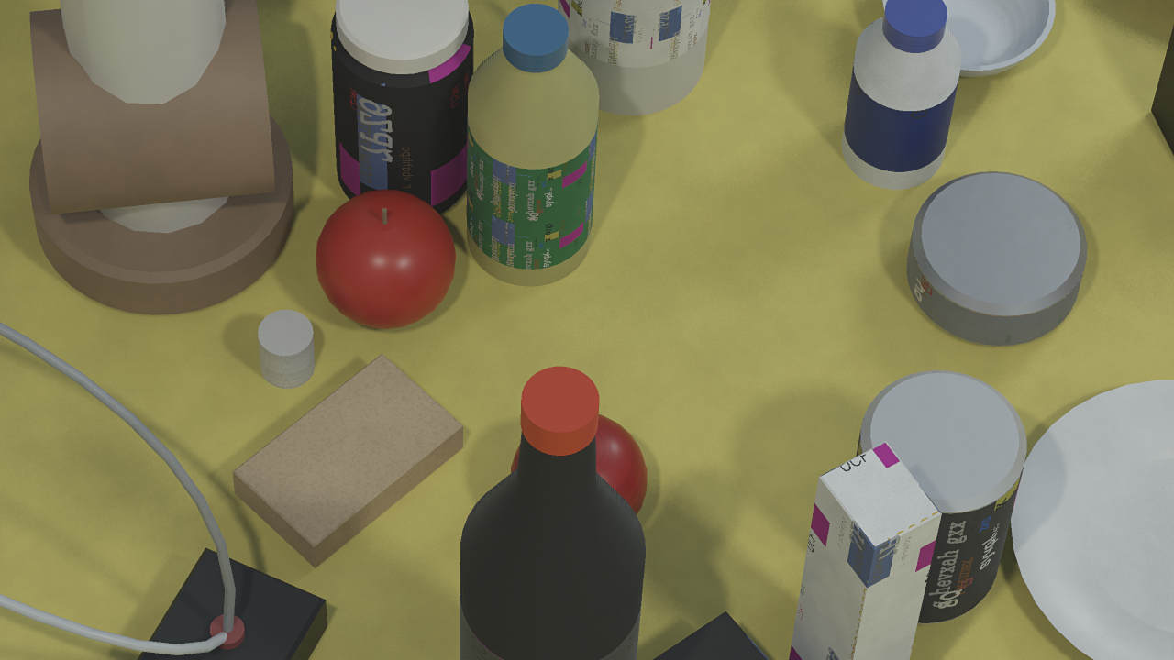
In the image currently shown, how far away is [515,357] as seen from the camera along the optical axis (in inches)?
70.39

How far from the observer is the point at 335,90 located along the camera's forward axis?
1.771m

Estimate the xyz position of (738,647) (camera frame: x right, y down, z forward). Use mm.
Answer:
(68, 142, 1661)

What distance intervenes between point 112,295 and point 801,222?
0.341 meters

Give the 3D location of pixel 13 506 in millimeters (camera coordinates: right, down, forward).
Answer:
(-268, 83, 1734)

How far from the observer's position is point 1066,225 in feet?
5.900

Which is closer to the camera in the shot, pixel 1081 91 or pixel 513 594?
pixel 513 594

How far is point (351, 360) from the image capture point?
1784 millimetres

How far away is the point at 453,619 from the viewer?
67.27 inches

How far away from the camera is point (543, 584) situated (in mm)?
1484

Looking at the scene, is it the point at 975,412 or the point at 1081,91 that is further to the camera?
the point at 1081,91

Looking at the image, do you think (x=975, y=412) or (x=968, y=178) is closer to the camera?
(x=975, y=412)

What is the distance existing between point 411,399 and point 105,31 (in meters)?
0.227

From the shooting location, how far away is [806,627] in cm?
164.5

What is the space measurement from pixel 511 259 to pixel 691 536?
0.545 feet

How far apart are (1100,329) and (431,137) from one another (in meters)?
0.339

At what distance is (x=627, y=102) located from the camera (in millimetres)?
1860
